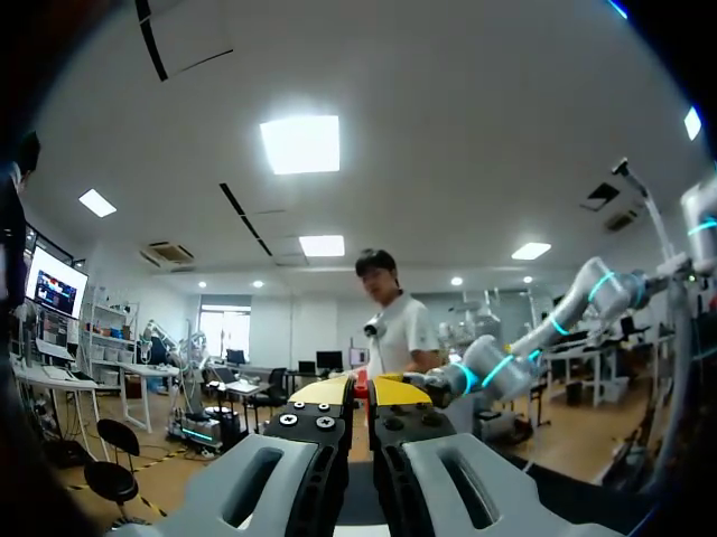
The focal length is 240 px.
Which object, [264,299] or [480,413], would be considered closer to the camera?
[480,413]

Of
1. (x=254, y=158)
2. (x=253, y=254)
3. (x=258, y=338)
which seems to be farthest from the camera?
(x=258, y=338)

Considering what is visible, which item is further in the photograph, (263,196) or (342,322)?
(342,322)

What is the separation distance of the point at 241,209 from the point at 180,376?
200.6 cm

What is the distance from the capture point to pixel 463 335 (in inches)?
89.60

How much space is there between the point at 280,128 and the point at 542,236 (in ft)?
13.410

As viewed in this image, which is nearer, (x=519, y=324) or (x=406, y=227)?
(x=406, y=227)

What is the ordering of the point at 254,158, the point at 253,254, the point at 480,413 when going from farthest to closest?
the point at 253,254 > the point at 480,413 > the point at 254,158

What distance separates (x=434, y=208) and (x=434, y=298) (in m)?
3.213

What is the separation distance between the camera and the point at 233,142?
1.452 m

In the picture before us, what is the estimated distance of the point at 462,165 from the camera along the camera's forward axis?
1886 mm

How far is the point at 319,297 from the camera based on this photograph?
5.277 metres

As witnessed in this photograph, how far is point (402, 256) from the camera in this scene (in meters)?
3.876

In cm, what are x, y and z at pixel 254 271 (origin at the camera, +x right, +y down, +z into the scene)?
(-190.1, -8.7, 383.7)

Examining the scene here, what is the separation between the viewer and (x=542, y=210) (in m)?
2.494

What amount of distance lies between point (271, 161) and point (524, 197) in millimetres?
2753

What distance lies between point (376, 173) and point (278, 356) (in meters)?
4.373

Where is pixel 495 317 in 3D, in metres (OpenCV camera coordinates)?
(1.380, 0.430, 2.194)

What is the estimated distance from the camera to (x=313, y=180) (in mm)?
2048

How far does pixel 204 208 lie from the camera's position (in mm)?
2160

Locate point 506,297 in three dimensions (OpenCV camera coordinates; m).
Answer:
(3.680, 0.536, 5.318)

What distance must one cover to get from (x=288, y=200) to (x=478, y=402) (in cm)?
295.0

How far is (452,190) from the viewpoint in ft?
7.428
